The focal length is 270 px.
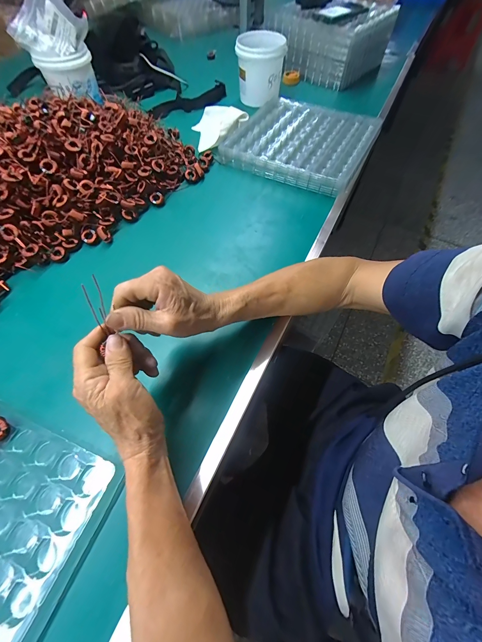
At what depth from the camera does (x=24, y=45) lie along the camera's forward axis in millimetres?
588

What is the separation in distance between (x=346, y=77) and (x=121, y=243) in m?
0.837

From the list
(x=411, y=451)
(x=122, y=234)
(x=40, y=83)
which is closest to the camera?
(x=411, y=451)

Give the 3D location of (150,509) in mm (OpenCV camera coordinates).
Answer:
(-81, 169, 238)

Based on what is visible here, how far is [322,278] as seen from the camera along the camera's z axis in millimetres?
366

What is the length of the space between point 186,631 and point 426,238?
182.2 cm

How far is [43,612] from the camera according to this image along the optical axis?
239 mm

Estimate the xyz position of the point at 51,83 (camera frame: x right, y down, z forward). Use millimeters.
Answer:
(-461, -578, 648)

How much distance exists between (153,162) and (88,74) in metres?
0.394

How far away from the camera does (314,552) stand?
0.356 m

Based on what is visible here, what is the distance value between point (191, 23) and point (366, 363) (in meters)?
1.438

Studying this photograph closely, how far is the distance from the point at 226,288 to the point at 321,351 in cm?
82.9

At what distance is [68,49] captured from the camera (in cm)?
60.4

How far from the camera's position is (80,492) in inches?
11.38

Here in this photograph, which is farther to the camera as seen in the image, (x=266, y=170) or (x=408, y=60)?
(x=408, y=60)

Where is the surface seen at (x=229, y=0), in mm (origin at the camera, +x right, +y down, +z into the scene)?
(-44, -1196, 994)

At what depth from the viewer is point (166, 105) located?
0.706 meters

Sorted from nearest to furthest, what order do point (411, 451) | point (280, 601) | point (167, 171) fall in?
point (411, 451) < point (280, 601) < point (167, 171)

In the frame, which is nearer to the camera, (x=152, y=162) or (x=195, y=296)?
(x=195, y=296)

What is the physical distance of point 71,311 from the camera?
0.431 m

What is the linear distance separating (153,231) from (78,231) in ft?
0.422

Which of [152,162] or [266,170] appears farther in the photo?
[266,170]

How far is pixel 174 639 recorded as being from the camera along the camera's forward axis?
0.197 meters
